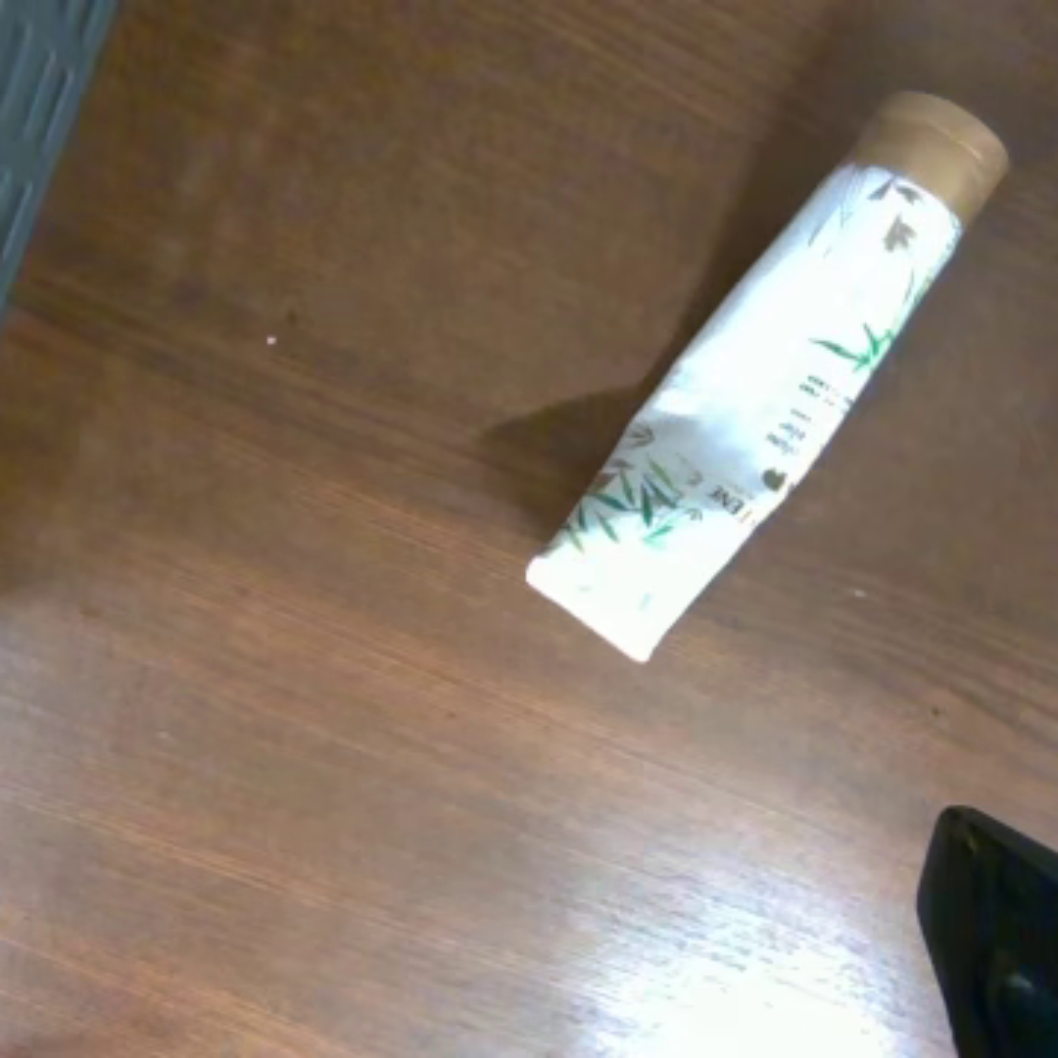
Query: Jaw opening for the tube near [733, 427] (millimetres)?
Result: approx. 59 millimetres
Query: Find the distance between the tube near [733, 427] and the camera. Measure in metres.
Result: approx. 0.335 metres
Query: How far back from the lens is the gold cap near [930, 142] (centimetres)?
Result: approx. 30.4 centimetres
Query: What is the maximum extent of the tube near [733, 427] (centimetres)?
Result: approx. 20.7 centimetres
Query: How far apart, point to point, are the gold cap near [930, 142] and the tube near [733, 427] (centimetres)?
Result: approx. 10.9 centimetres
